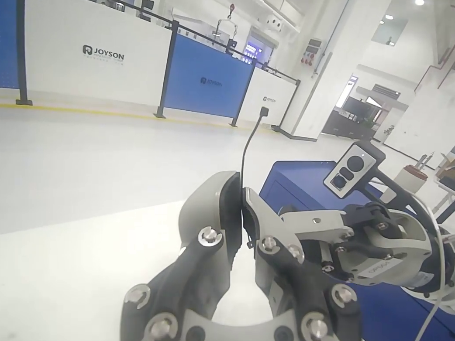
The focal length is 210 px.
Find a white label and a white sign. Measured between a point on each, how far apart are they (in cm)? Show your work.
White label: pixel (381, 266), depth ~ 16.7 cm
White sign: pixel (86, 49), depth ~ 206.9 cm
Offset across the image ~ 236.9 cm
Depth offset = 206.9 - 16.7 = 190.2 cm
Total distance = sqrt(offset across the image**2 + depth offset**2) = sqrt(236.9**2 + 190.2**2) = 303.8 cm
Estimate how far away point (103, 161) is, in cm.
172.0
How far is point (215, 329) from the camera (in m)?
0.061
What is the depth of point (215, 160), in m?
2.505
